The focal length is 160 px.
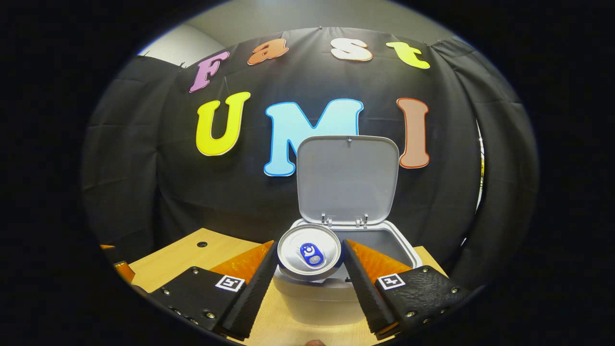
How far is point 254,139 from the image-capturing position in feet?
1.71

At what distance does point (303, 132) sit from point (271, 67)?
0.40 meters

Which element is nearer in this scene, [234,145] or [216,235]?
[234,145]

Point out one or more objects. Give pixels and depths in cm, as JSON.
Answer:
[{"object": "bin", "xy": [406, 247], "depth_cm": 18.0}, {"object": "lid", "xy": [348, 177], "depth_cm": 27.5}]

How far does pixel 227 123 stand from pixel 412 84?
776 millimetres

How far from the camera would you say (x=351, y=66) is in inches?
17.02

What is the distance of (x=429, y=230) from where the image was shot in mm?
502

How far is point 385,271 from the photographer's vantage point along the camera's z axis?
0.08 metres

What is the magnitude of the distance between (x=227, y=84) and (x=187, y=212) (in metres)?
0.77

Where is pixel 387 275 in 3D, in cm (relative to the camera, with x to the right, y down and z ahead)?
(5.2, 7.4, 7.3)

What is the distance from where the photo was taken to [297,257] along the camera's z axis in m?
0.12

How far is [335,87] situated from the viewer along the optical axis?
17.86 inches

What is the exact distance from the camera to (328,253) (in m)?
0.12

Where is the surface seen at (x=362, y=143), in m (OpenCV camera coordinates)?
(0.092, -0.068, 0.251)

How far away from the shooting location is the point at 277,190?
537 mm

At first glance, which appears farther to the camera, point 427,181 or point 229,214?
point 229,214

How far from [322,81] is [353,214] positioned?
1.690ft

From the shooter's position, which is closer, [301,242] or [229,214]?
[301,242]
